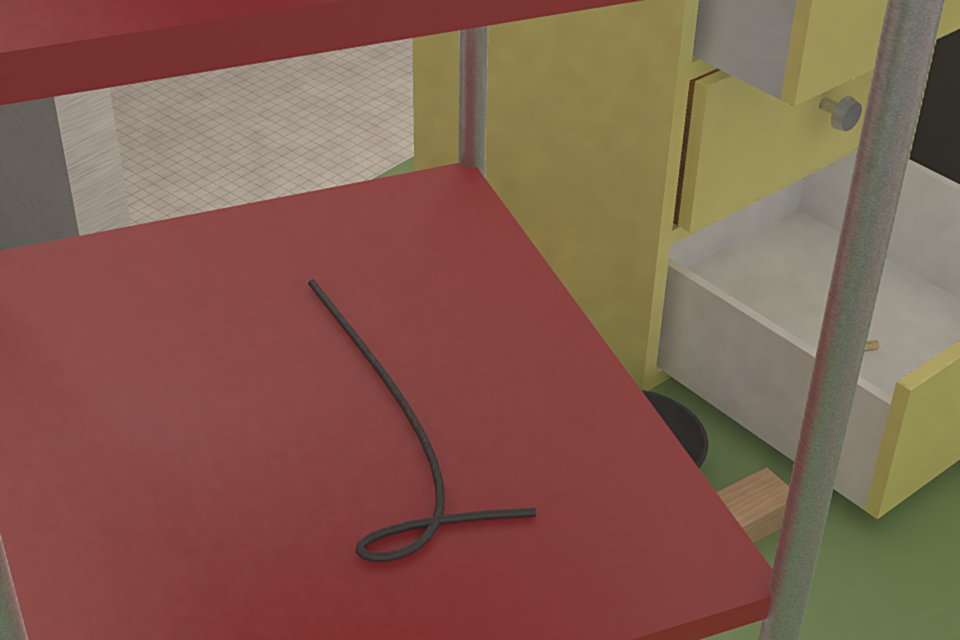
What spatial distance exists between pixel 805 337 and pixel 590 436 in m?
0.586

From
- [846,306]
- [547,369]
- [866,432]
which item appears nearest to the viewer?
[846,306]

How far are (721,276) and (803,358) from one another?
9.73 inches

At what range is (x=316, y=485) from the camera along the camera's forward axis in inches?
25.94

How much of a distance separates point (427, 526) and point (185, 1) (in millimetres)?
319

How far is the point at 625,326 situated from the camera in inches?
46.20

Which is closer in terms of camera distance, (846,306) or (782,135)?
(846,306)

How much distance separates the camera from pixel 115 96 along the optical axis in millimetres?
3049

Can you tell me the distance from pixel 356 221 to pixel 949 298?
2.160 ft

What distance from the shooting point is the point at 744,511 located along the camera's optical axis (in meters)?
1.054

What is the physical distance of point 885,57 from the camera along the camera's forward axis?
0.456 metres

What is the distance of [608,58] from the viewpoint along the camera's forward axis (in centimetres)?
106.3

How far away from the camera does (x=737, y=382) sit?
112.8 centimetres

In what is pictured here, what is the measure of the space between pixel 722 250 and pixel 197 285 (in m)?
0.666

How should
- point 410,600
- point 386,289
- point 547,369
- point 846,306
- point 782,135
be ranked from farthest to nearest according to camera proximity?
1. point 782,135
2. point 386,289
3. point 547,369
4. point 410,600
5. point 846,306

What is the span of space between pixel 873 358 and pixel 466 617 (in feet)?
2.294

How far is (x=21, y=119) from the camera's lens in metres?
2.208

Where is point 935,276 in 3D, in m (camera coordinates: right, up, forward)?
(0.402, 0.038, 1.287)

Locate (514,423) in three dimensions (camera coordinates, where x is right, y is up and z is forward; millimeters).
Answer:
(16, -49, 694)

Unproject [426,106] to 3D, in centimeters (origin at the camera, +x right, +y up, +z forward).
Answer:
(-4.7, 18.7, 127.4)

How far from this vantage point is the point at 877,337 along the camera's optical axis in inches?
48.44

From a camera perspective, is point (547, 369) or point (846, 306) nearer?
point (846, 306)
